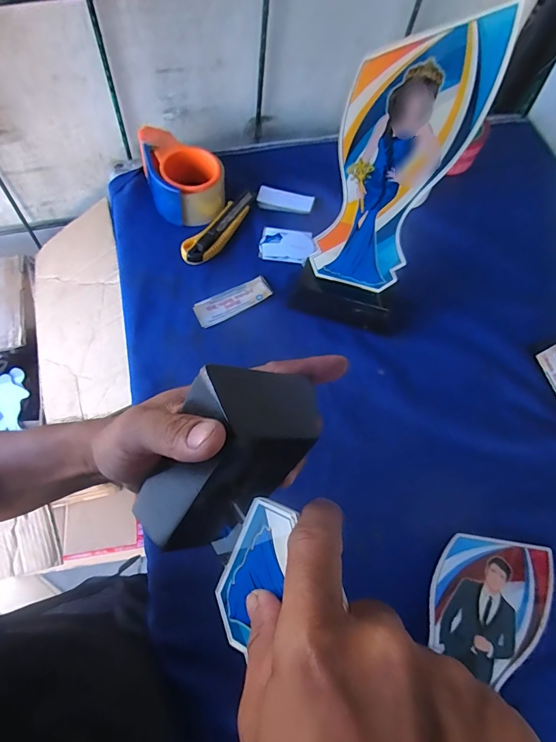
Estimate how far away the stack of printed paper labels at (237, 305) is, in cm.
52.4
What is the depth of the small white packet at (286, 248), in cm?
55.5
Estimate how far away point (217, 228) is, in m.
0.551
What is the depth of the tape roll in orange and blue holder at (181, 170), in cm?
56.7
